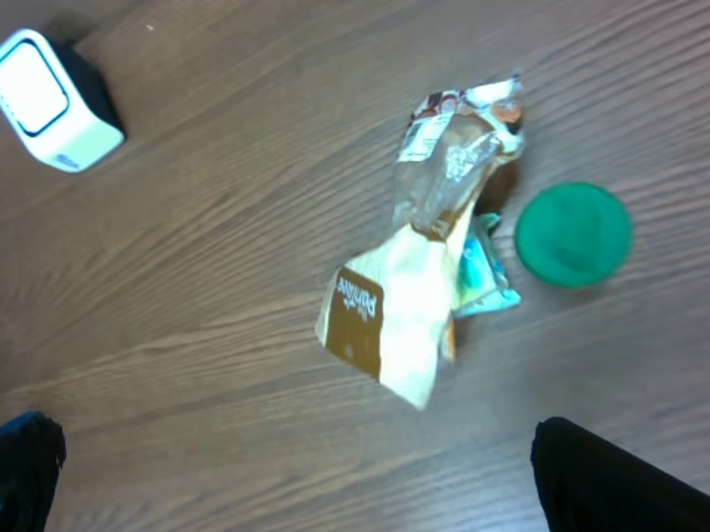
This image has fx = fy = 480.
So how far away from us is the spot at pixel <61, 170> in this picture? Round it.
The spot at pixel <61, 170> sits about 55 cm away.
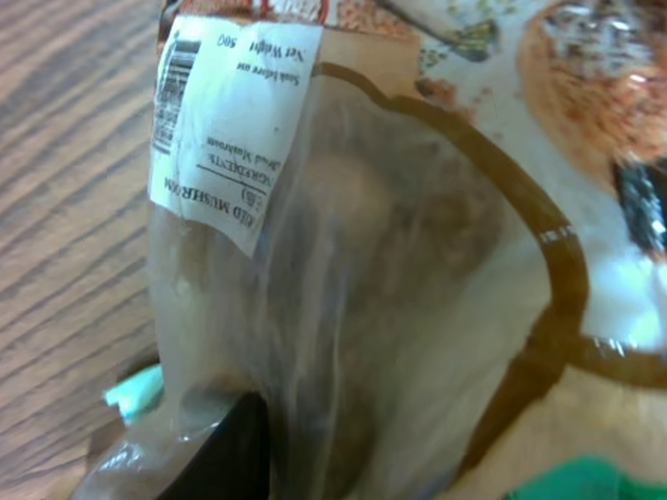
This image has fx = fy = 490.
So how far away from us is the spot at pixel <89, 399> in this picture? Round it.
The spot at pixel <89, 399> sits about 18 cm away.
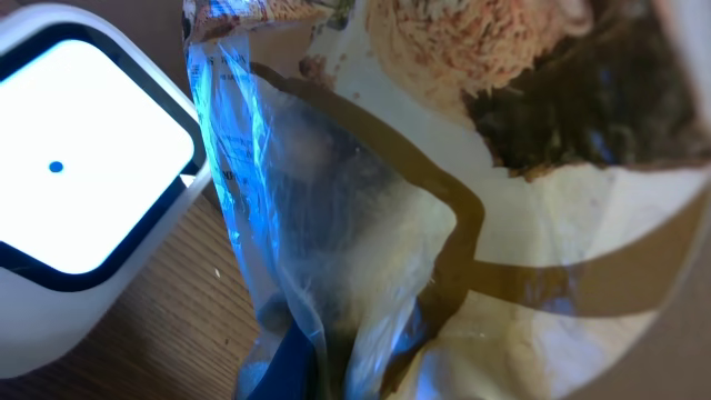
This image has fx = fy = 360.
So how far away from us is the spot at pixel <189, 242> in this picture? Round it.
The spot at pixel <189, 242> sits about 24 cm away.
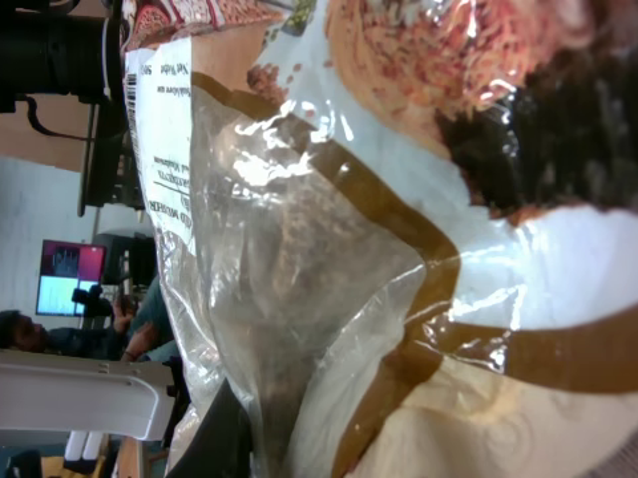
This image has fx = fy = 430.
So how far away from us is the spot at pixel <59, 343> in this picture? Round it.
The spot at pixel <59, 343> sits about 204 cm away.
